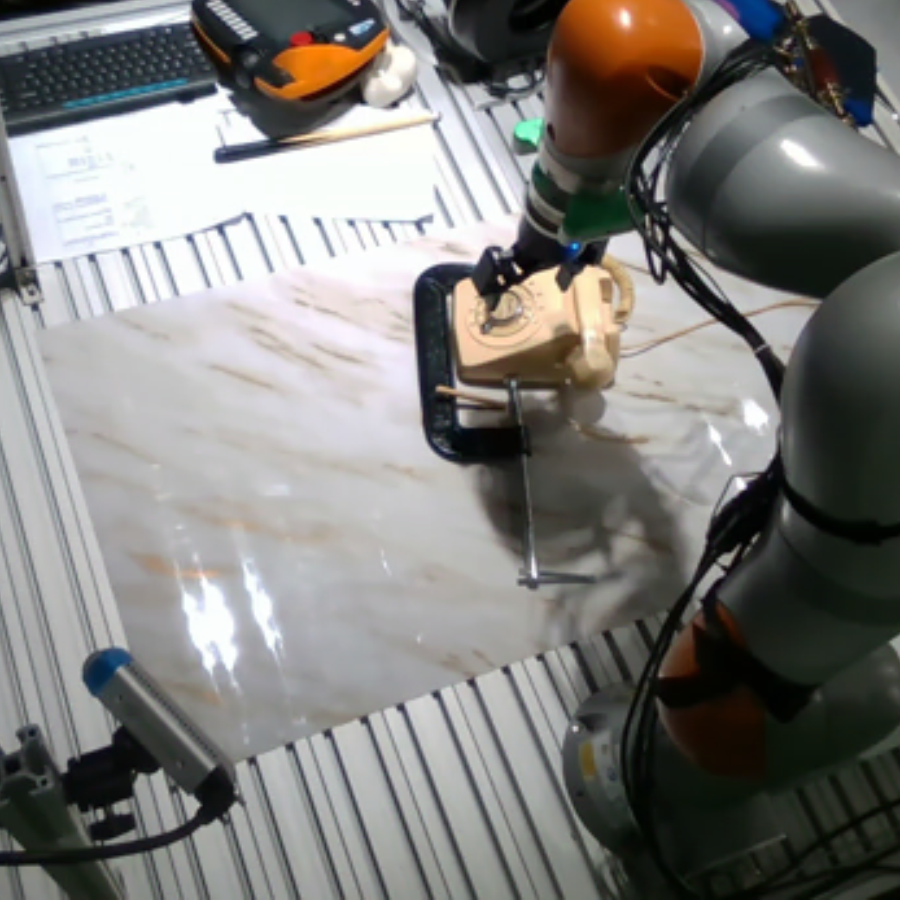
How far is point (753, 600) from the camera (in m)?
0.917
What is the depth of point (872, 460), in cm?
73.7
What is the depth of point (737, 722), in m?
0.940
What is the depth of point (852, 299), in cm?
73.1
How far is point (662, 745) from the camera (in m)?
0.996
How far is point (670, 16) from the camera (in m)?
0.958
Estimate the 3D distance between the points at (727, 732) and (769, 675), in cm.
6.7
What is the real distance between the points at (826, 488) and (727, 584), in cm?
18.5
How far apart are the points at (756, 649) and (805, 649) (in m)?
0.038
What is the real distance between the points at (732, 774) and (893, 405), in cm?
39.9
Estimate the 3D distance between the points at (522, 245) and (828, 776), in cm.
58.6
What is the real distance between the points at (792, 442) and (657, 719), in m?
0.313
